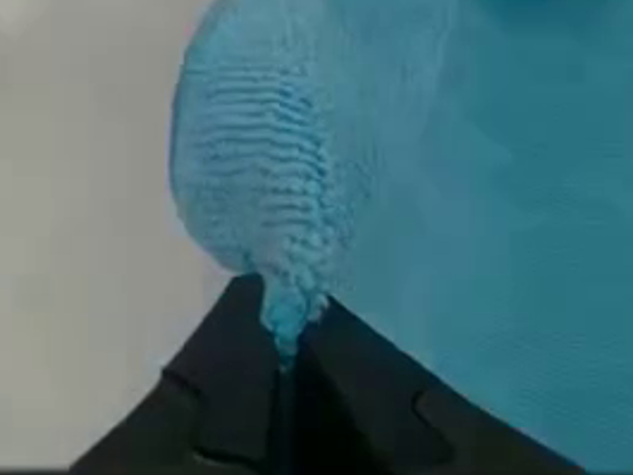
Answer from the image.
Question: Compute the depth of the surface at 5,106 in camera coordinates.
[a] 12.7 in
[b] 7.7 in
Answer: [a] 12.7 in

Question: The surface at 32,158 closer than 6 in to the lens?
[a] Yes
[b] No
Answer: [b] No

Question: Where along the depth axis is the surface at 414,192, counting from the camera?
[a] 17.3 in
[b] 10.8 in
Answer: [b] 10.8 in

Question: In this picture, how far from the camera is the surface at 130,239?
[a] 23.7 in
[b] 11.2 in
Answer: [b] 11.2 in

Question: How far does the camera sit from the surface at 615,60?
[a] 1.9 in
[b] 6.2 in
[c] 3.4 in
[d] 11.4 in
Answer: [d] 11.4 in

